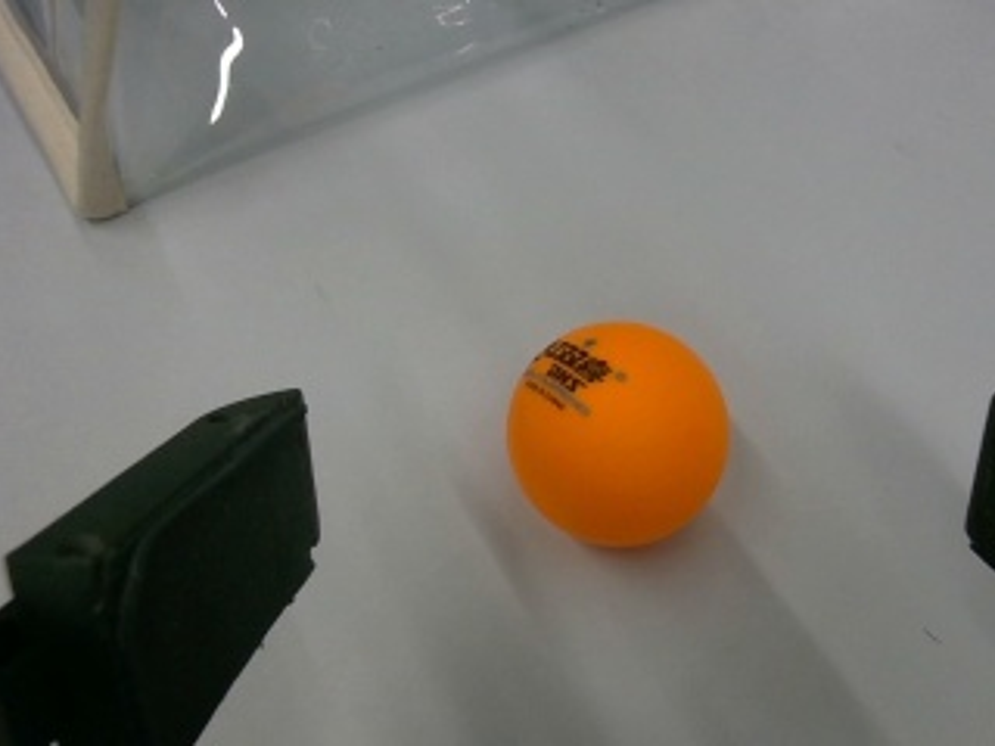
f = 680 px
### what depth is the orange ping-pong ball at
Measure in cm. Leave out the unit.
10.3

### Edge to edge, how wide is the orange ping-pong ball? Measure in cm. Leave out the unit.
3.7

